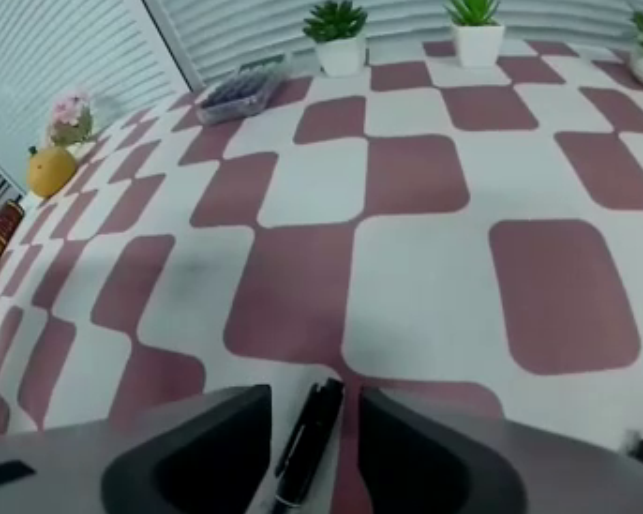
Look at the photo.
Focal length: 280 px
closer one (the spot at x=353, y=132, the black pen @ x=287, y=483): the black pen @ x=287, y=483
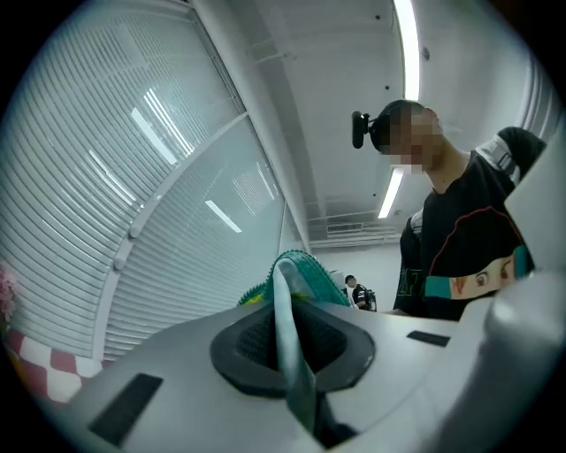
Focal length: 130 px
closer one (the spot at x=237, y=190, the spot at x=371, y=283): the spot at x=237, y=190
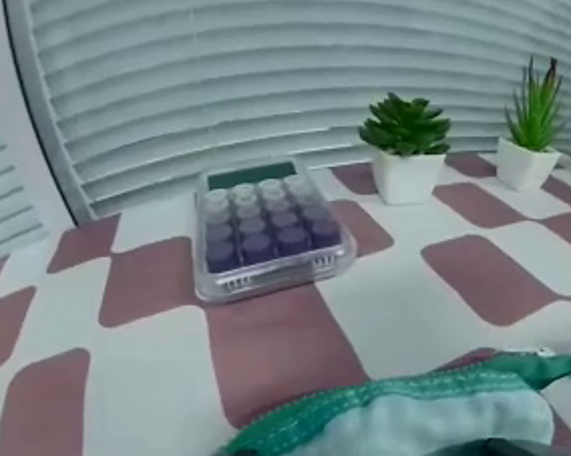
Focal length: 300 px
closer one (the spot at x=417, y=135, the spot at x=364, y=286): the spot at x=364, y=286
